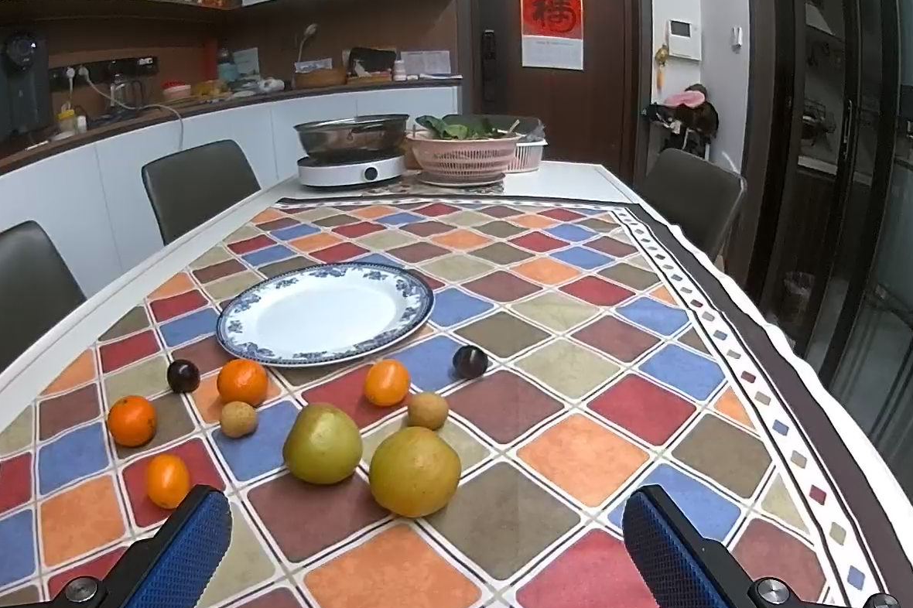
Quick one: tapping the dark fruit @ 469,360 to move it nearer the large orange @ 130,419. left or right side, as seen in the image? right
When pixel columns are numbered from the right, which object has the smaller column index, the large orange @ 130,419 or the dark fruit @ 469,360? the dark fruit
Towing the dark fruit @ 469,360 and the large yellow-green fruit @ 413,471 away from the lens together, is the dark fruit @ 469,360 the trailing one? no
